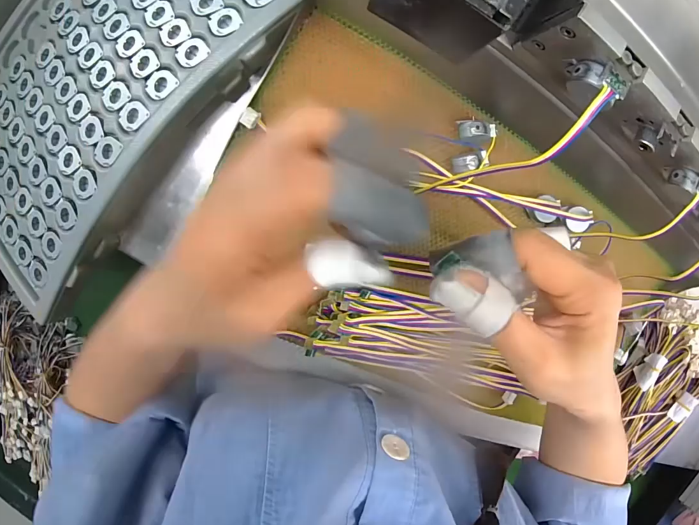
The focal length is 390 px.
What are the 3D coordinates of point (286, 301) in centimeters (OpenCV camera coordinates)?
(-2.5, 1.5, 15.4)

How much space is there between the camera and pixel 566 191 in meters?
0.30

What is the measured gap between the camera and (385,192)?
0.12m

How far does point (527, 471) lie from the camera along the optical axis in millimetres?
271

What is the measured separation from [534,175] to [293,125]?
9.75 inches

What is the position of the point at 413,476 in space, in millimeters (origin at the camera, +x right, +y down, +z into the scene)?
(30, 118, 191)

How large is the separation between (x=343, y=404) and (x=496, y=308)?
133mm

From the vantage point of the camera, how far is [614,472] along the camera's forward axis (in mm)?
223

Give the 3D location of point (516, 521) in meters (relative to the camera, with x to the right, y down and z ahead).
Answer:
(0.094, 0.165, 0.190)

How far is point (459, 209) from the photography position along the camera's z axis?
314mm

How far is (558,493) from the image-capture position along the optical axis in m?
0.22

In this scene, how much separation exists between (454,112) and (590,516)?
32.8cm

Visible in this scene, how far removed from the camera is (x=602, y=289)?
12.7 centimetres

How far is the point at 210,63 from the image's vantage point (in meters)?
0.27

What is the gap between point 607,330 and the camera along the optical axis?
0.14 metres
